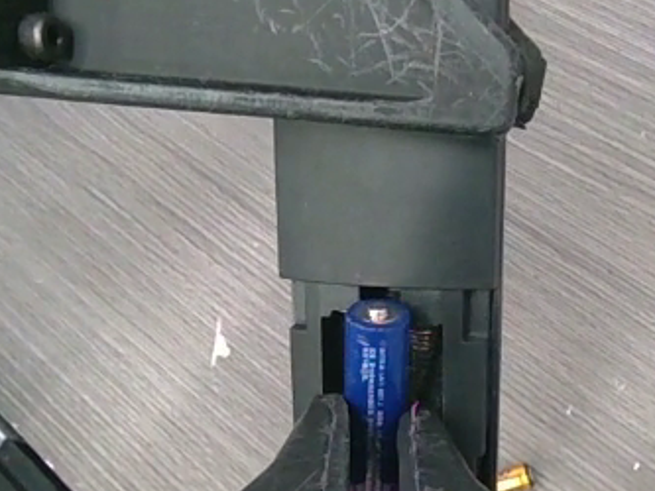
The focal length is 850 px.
Need depth of the blue battery at 378,352 from the camera. No need to be exact. 14 cm or so.
Distance of the spot at 150,65 from the lens? No need to be exact. The spot at 150,65 sits about 14 cm away.
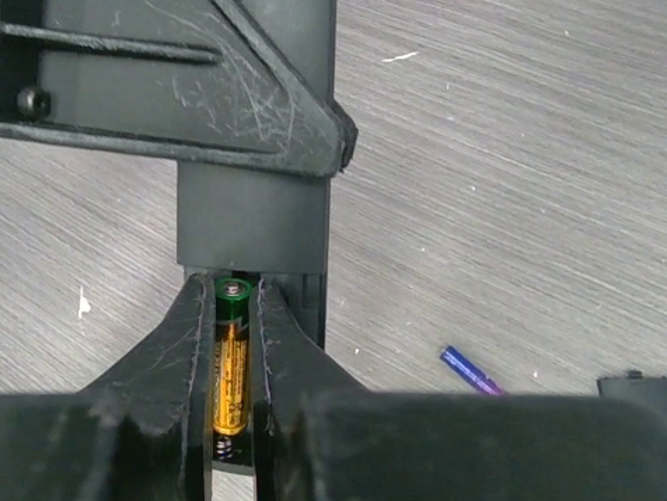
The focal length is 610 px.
Need depth of the gold battery at 233,365 from the camera. No need to be exact. 14 cm or so.
Distance of the spot at 233,84 from the lens? No need to be exact. The spot at 233,84 sits about 13 cm away.
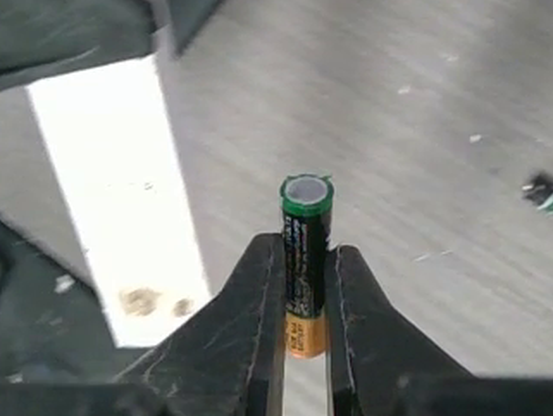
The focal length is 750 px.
Need depth of the green-and-black battery at 305,221 from the camera. No need to be exact. 13 cm or so.
Distance of the spot at 123,359 from the lens? No need to be exact. The spot at 123,359 sits about 40 cm away.
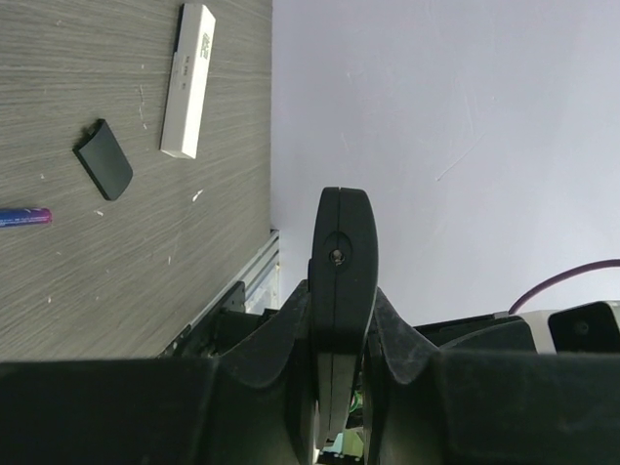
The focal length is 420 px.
Need depth of the spot at 468,63 from the camera. No need to be exact. 69 cm or so.
Distance of the white remote at 188,80 from the lens? No need to be exact. The white remote at 188,80 sits about 43 cm away.
